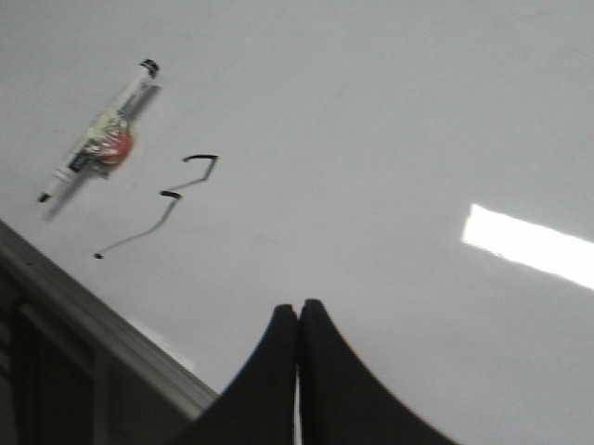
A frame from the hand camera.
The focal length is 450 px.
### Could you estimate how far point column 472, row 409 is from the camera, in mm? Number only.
221

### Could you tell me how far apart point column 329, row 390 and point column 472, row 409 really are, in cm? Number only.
17.8

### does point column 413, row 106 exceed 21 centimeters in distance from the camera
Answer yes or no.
yes

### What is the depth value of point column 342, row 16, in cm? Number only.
36.5

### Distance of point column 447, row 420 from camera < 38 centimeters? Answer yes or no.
yes

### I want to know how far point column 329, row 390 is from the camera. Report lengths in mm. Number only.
75

